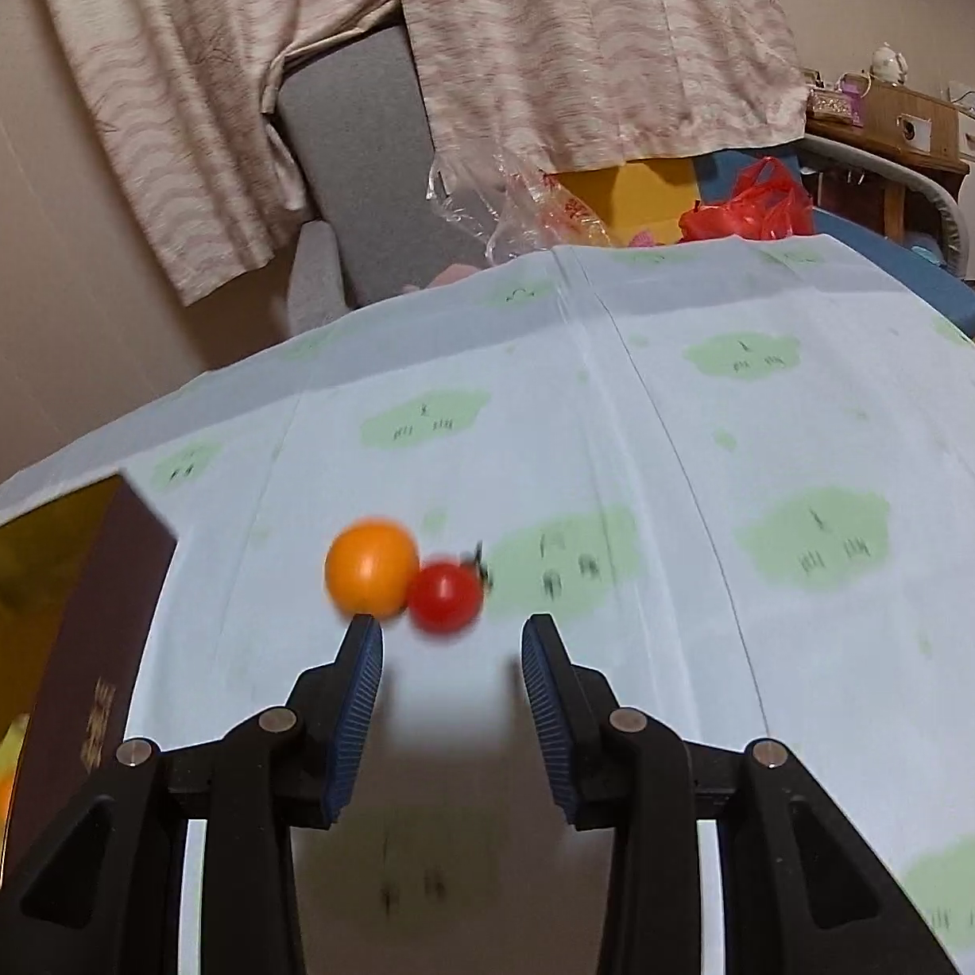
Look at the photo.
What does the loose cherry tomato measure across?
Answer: Just about 26 mm.
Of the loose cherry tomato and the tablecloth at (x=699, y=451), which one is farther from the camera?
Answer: The tablecloth is the more distant one.
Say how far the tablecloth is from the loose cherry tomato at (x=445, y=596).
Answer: It comes to 125 mm.
